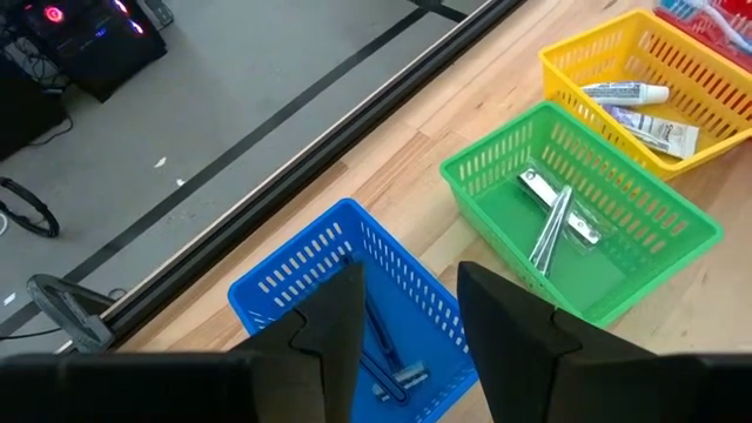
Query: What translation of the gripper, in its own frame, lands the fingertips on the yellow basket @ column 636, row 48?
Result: Right 0.233 m, up 0.082 m, forward 0.294 m.
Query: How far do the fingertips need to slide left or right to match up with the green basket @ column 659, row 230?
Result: Right 0.188 m.
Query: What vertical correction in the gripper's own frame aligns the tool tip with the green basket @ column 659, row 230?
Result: Down 0.046 m.
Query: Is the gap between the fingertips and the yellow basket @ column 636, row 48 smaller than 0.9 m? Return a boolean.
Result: True
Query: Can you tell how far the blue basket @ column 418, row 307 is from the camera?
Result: ~0.290 m.
